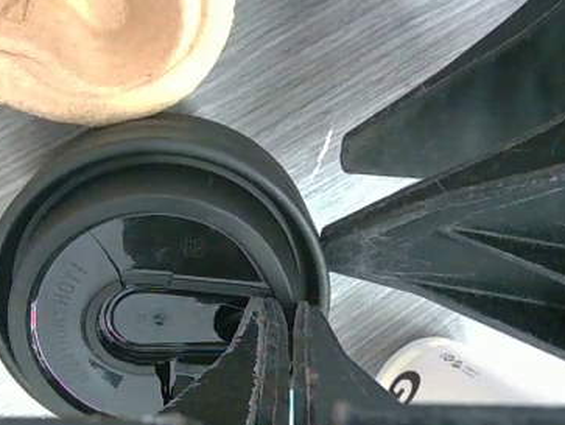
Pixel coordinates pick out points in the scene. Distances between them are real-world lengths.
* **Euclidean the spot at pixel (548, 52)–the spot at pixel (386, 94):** 9.3 centimetres
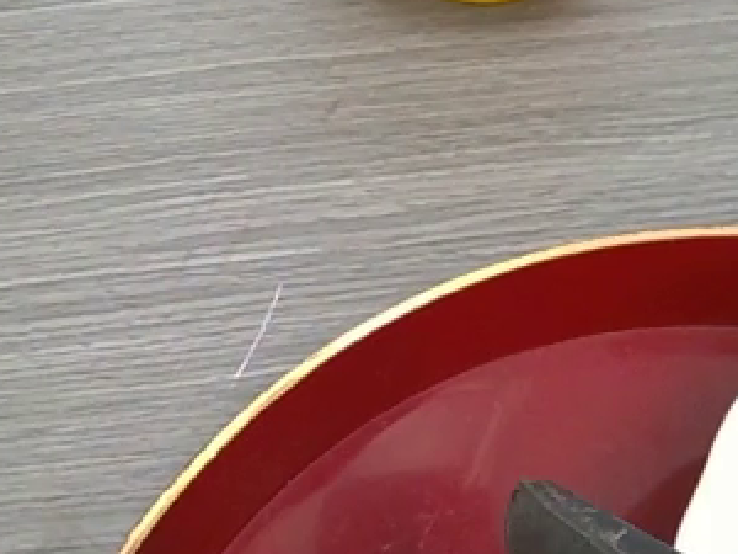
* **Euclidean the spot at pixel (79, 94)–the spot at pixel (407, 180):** 9.2 centimetres
